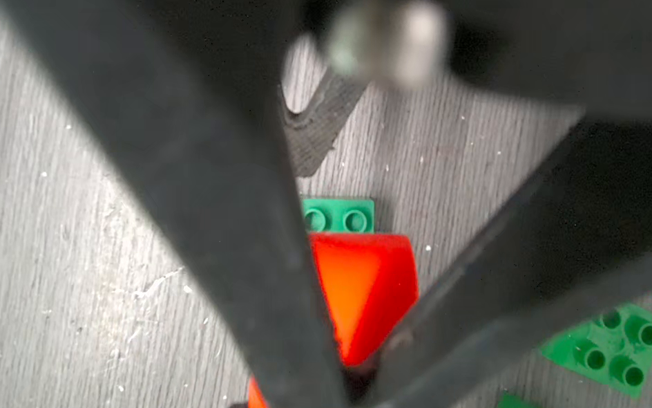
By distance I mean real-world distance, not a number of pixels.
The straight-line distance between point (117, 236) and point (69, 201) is 2.6 centimetres.
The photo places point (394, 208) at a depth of 20.3 centimetres.
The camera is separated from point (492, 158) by 19.9 centimetres.
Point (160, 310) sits 21.2 centimetres from the camera.
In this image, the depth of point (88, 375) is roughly 21.5 centimetres.
